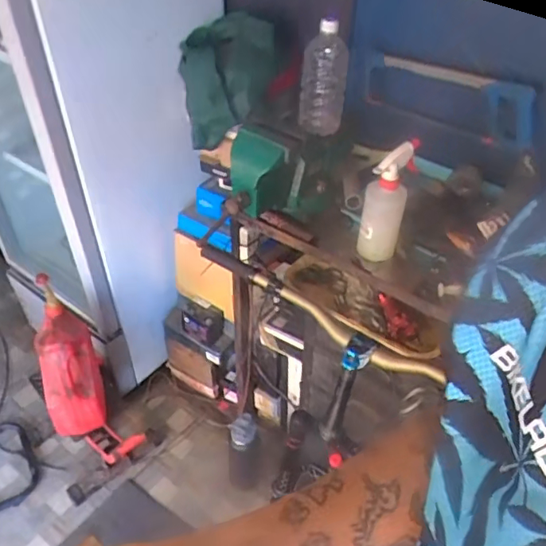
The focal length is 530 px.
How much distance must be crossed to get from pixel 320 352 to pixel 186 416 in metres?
0.772

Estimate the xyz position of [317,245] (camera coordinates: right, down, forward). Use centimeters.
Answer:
(8.5, -5.3, 103.1)

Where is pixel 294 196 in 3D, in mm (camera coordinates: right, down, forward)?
(43, -154, 1084)

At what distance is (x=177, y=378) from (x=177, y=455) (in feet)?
0.932

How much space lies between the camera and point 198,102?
1.296 m

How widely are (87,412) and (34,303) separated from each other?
63.7cm

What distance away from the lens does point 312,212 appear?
1173 mm

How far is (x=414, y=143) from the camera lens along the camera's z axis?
918 millimetres

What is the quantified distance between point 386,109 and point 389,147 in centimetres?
10.3

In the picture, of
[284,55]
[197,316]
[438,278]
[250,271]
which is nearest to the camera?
[438,278]

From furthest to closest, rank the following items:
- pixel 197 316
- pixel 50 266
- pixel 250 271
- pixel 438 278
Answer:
1. pixel 50 266
2. pixel 197 316
3. pixel 250 271
4. pixel 438 278

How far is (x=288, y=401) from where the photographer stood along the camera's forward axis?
1565mm

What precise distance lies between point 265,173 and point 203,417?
1.078m

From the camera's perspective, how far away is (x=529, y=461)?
11.27 inches

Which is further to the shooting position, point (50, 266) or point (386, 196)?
point (50, 266)

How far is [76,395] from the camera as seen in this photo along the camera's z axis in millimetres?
1337

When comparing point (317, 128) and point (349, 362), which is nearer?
point (349, 362)

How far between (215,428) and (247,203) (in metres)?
0.954

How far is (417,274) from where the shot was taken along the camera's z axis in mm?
966

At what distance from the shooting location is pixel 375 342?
993 millimetres

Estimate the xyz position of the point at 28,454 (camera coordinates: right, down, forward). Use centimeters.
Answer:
(-79.1, 58.8, 172.6)

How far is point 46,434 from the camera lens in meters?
1.711
